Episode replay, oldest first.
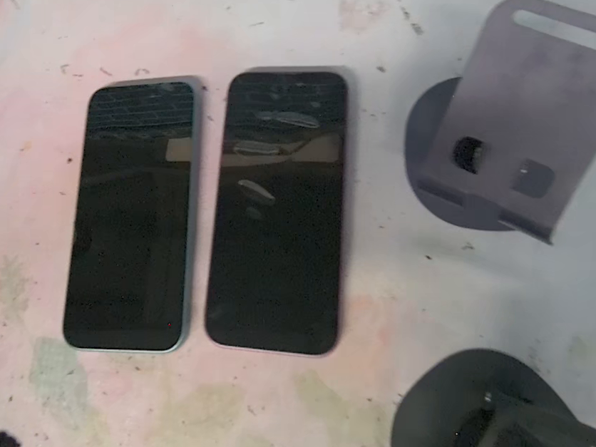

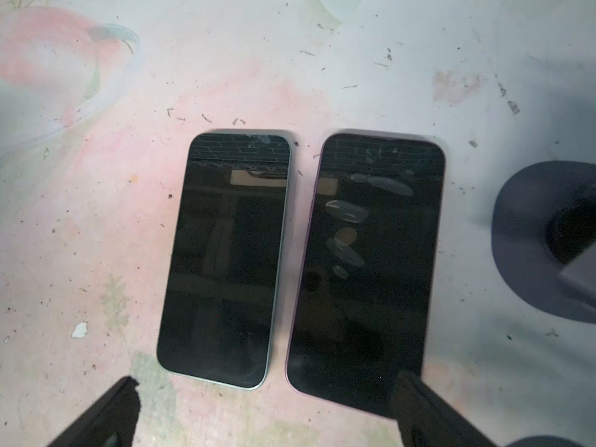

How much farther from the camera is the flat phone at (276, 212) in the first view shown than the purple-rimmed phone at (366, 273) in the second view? 10.8 cm.
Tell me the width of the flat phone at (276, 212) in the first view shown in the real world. 7.0 cm.
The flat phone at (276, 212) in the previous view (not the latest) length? 14.6 cm.
